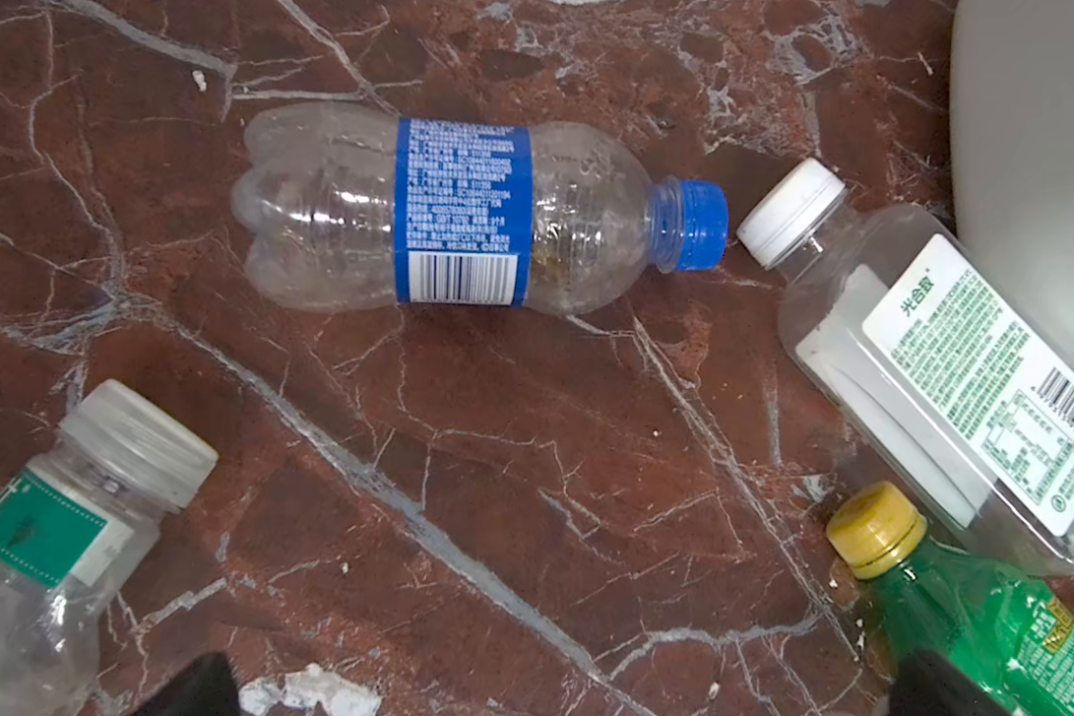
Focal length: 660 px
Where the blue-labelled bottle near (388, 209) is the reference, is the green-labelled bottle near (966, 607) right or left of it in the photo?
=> Right
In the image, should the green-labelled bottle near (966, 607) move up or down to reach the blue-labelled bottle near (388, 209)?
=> Up
